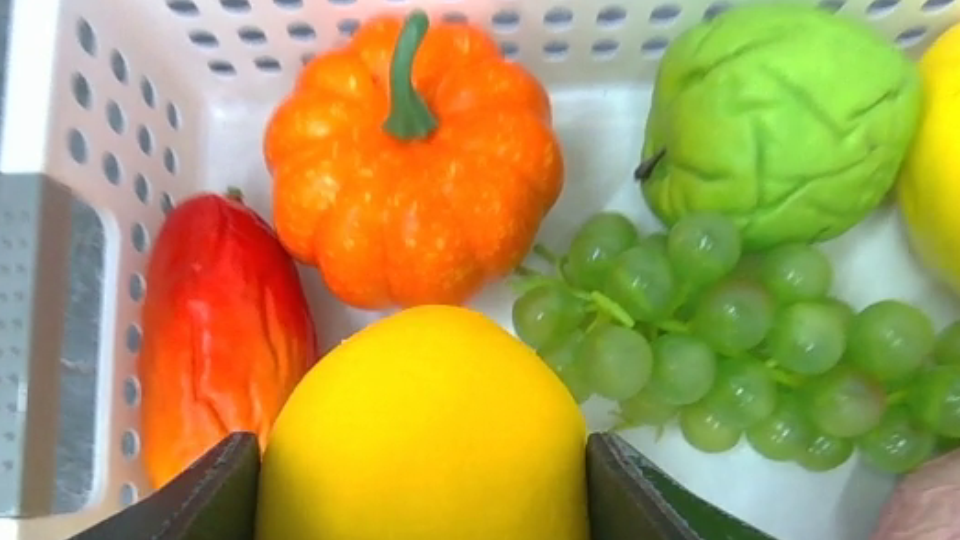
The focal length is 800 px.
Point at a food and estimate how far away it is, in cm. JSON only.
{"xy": [413, 155], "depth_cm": 20.2}
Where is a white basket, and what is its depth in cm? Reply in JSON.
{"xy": [177, 15], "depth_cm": 22.1}
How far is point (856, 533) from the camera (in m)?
0.228
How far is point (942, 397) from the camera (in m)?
0.197
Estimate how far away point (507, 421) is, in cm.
13.3
